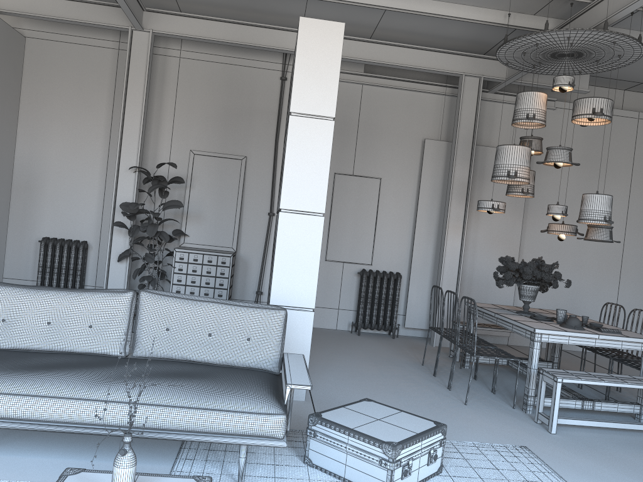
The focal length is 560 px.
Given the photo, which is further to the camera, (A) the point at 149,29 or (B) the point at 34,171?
(B) the point at 34,171

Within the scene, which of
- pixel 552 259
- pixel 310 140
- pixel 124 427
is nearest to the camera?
pixel 124 427

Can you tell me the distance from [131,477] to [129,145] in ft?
19.9

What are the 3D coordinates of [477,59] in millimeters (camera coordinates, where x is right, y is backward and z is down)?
(2210, -7887, -2575)

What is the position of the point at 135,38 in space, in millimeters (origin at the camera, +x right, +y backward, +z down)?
(-2477, -7434, -2703)

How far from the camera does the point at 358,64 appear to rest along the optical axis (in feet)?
27.5

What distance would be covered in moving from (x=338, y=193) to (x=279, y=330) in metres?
4.83

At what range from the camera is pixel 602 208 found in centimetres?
547

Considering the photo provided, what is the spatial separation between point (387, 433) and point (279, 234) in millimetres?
2002

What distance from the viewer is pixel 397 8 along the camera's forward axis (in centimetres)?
655

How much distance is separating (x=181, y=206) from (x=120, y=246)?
40.7 inches

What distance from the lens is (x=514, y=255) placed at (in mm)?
8501

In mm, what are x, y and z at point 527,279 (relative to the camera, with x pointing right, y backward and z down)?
(2230, -6021, 418)

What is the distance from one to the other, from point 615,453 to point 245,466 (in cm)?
290

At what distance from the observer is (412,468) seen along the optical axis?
129 inches

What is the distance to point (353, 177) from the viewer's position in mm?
8401

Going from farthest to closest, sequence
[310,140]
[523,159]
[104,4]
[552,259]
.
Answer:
1. [552,259]
2. [104,4]
3. [523,159]
4. [310,140]

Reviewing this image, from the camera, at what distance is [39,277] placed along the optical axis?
7700 millimetres

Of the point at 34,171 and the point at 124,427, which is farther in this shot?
the point at 34,171

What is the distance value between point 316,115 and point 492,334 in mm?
5258

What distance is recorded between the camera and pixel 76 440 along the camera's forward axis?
3485mm

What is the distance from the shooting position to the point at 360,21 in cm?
750

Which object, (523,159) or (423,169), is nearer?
(523,159)
